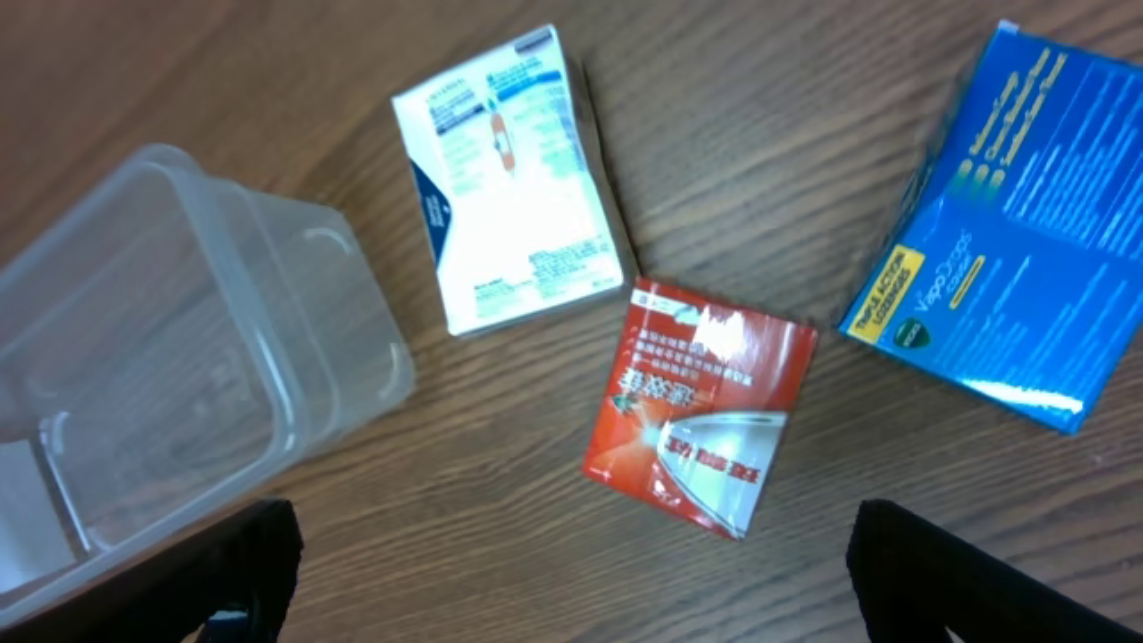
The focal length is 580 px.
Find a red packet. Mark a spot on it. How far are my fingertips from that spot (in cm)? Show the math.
Where the fingertips would meet: at (565, 532), depth ≈ 9.5 cm
Red packet: at (711, 359), depth ≈ 22.2 cm
Forward = object depth - fingertip depth = 22.2 - 9.5 = 12.7 cm
Right of the fingertips ≈ 5.6 cm
Down from the fingertips ≈ -1.9 cm
Distance = √(forward² + right² + down²) = √(12.7² + 5.6² + (-1.9)²) = 14.0 cm
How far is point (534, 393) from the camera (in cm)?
28.1
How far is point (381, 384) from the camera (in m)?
0.267
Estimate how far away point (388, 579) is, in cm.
31.7
